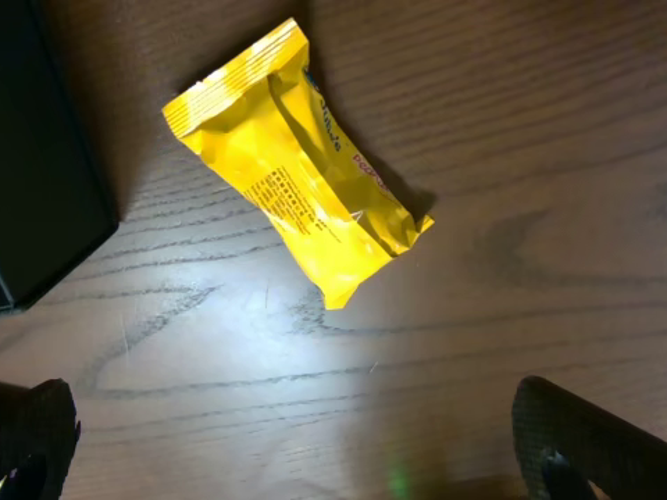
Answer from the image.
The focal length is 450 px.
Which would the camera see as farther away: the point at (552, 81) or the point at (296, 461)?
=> point at (296, 461)
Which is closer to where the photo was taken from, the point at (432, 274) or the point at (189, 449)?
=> point at (432, 274)
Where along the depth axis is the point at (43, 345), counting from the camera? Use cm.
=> 23.7
